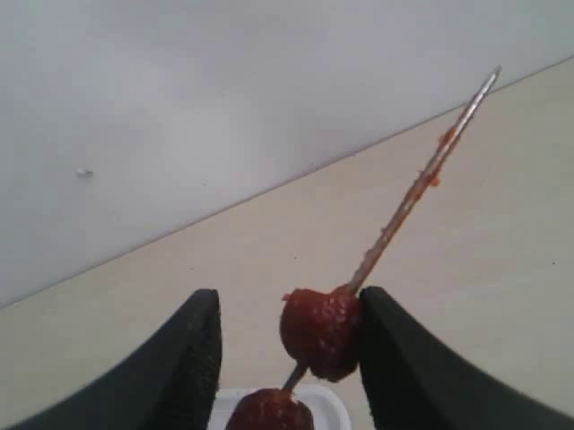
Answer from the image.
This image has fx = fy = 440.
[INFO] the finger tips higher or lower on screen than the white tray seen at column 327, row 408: higher
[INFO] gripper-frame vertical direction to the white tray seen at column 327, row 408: down
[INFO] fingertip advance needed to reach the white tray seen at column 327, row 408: 13.5 cm
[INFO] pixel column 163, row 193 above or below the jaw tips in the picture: above
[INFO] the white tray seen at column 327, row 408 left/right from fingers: right: 2.9 cm
